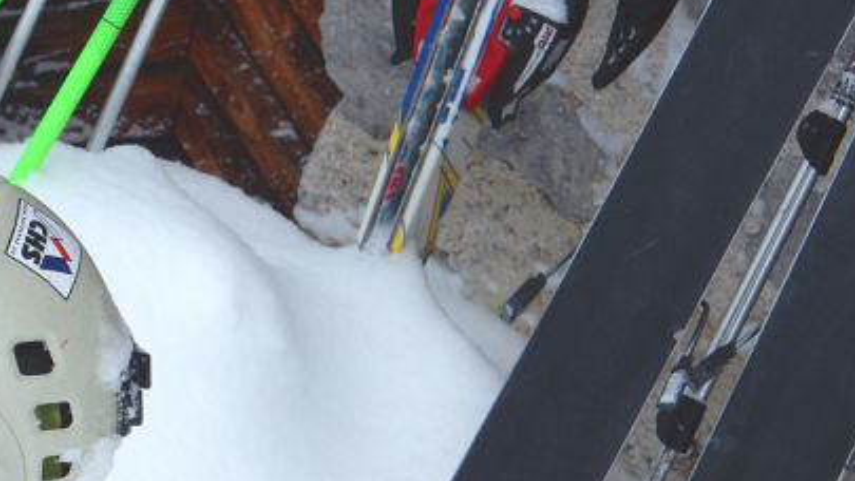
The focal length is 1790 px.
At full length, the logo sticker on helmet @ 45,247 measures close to 62 millimeters.
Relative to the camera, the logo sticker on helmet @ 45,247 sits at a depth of 1062 millimeters.
